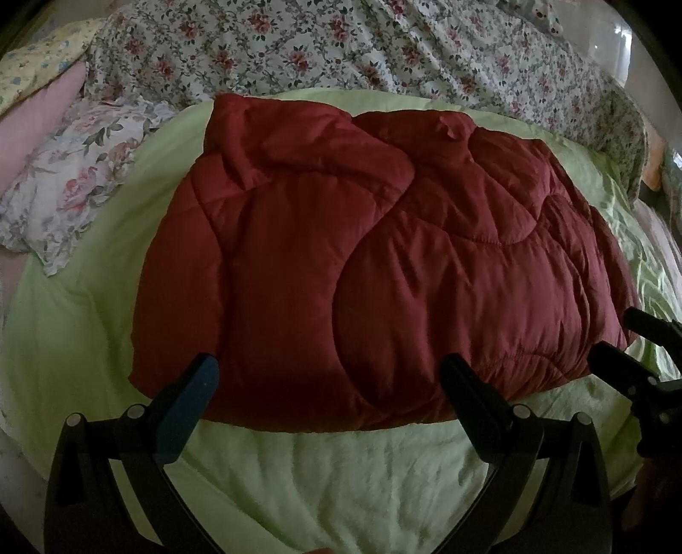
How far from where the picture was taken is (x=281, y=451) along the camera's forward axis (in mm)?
167

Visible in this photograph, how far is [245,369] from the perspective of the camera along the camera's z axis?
12.7 cm

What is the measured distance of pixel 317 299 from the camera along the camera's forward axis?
134mm

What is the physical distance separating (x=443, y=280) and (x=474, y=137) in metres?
0.194

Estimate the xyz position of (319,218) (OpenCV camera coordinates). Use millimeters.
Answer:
(-6, -37, 156)

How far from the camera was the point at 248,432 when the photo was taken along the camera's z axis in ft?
0.564

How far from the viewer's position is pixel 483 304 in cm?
12.7

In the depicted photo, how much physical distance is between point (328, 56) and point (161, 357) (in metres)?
0.531

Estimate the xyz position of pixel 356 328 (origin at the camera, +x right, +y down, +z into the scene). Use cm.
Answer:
(1.4, 2.4, 12.8)

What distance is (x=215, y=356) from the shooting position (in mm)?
130

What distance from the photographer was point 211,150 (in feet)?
0.646

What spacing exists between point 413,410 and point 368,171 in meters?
0.159

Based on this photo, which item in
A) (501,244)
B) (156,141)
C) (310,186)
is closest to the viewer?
(501,244)

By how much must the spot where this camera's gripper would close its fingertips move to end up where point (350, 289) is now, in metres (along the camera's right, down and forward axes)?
(0.011, -0.030, 0.005)

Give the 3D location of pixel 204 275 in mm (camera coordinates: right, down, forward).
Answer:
(-74, -2, 146)

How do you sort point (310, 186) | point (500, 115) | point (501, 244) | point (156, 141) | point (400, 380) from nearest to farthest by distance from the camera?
point (400, 380)
point (501, 244)
point (310, 186)
point (156, 141)
point (500, 115)

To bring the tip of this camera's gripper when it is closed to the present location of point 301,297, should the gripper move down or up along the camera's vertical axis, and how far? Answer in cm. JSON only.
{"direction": "up", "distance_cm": 2.6}

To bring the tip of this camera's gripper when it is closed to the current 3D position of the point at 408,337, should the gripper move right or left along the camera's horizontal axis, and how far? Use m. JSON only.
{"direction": "right", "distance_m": 0.040}

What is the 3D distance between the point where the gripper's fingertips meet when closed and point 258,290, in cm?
4.8

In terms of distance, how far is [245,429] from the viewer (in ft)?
0.567

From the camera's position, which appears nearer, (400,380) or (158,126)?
(400,380)

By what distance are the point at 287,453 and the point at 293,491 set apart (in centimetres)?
3.4

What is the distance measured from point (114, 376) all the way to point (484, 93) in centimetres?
77.3

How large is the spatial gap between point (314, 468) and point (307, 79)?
584 mm

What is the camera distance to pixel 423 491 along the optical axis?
147mm

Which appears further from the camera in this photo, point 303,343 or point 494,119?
point 494,119
